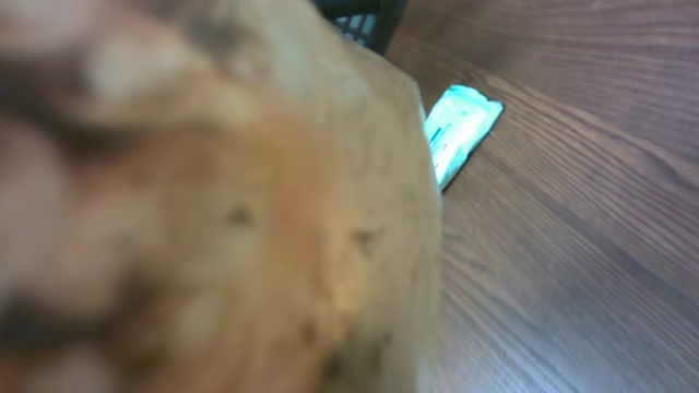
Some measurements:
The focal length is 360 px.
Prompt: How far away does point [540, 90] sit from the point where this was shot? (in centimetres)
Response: Somewhere near 33.5 centimetres.

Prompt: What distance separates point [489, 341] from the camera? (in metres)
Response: Somewhere near 0.333 metres.

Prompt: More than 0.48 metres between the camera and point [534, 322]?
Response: Nope

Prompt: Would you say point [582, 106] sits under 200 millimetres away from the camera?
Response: Nope

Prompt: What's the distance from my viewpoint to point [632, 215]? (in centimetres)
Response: Approximately 25.6 centimetres.

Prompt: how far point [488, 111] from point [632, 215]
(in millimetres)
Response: ~161 millimetres

